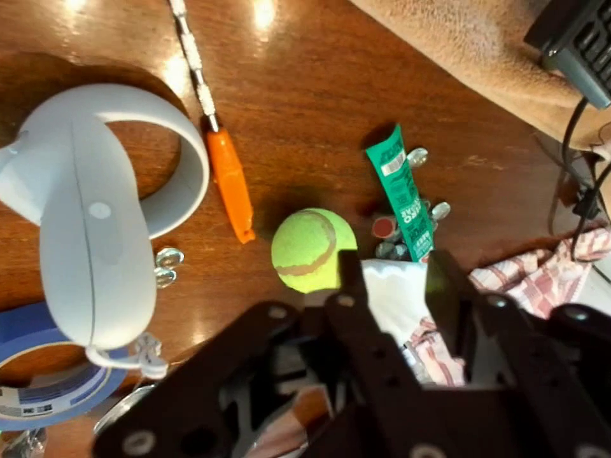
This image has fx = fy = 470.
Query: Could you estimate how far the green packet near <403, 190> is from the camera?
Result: Somewhere near 366mm.
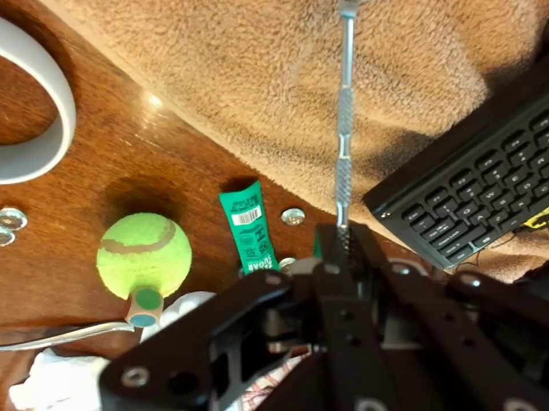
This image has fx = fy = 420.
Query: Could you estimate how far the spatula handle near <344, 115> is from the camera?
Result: Somewhere near 159mm.
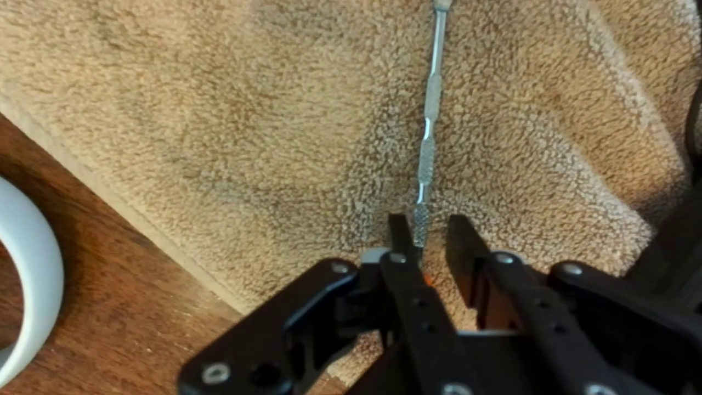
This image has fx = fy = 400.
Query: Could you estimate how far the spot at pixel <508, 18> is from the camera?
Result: Somewhere near 172mm.
